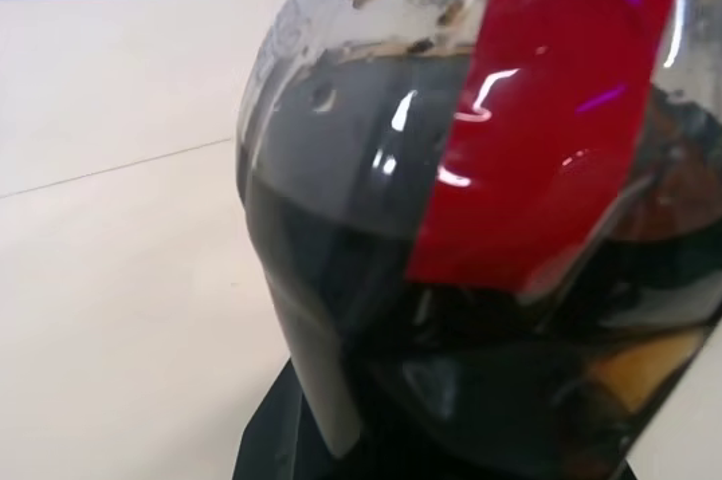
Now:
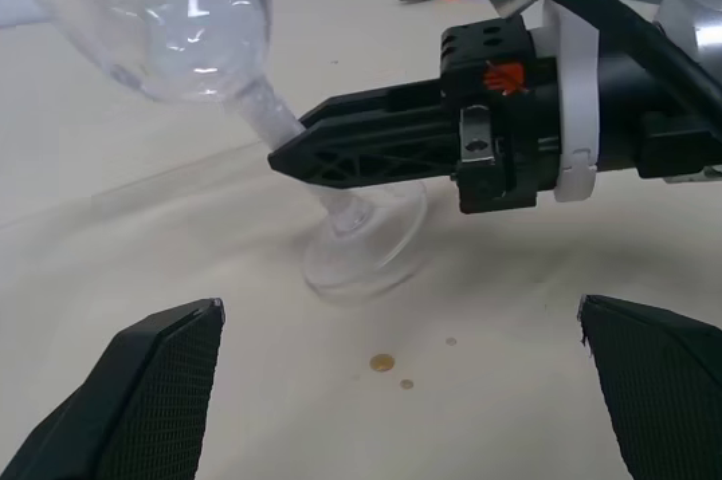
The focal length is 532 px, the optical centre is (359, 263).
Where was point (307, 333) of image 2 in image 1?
hidden
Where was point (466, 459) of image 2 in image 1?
out of view
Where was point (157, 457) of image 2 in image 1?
on the gripper
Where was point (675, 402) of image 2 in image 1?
on the gripper
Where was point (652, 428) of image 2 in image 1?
on the gripper
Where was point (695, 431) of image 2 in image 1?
on the gripper
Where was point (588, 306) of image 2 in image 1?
on the gripper
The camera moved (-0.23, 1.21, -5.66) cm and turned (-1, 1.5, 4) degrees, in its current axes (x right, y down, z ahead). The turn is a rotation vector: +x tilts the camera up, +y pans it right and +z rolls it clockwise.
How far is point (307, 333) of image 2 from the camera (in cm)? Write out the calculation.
Same point in image 1: hidden, so can't triangulate
Depth: about 22.5 cm
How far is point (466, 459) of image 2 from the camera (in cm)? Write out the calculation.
Same point in image 1: out of view, so can't triangulate
Depth: about 17.5 cm
